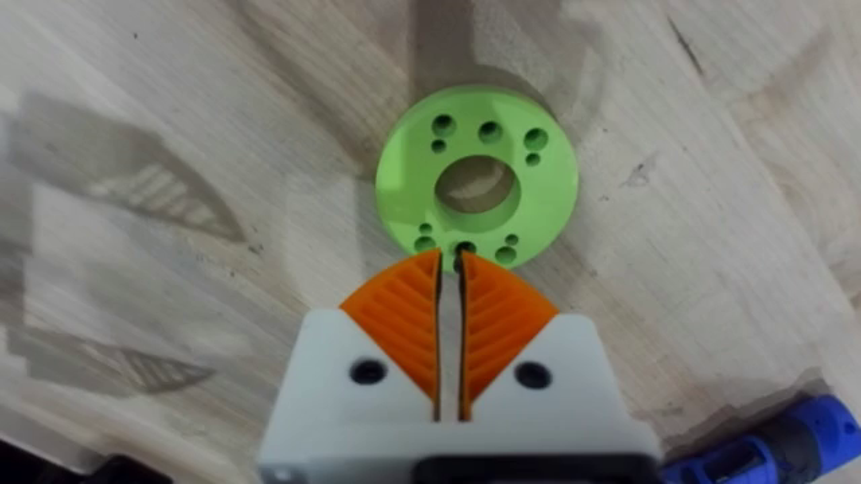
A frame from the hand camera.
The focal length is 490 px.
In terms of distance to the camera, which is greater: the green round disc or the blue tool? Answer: Of the green round disc and the blue tool, the one sitting further away is the blue tool.
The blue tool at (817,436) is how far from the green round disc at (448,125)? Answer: Measured point to point, the green round disc at (448,125) and the blue tool at (817,436) are 28.5 cm apart.
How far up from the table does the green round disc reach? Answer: The green round disc stands 2.0 cm high.
